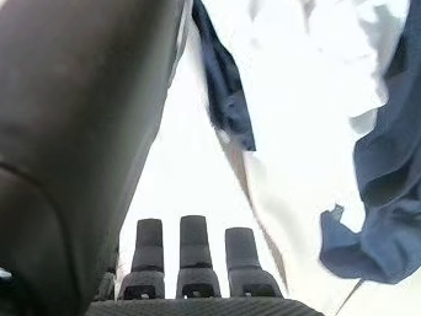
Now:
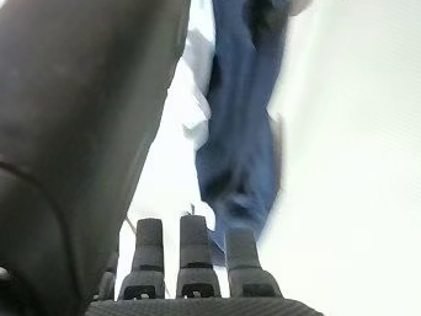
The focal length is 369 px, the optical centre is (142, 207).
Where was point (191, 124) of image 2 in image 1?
[358, 113]
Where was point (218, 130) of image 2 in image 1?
[393, 122]
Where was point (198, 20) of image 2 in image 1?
out of view
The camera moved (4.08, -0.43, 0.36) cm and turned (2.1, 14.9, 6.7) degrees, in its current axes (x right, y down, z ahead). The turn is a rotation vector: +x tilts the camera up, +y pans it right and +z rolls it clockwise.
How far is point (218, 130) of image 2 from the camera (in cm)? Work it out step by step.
Same point in image 1: (393, 122)
Lens distortion: too large to triangulate
Depth ≈ 35.0 cm
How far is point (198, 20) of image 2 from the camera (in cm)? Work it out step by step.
Same point in image 1: out of view, so can't triangulate
Depth ≈ 33.0 cm
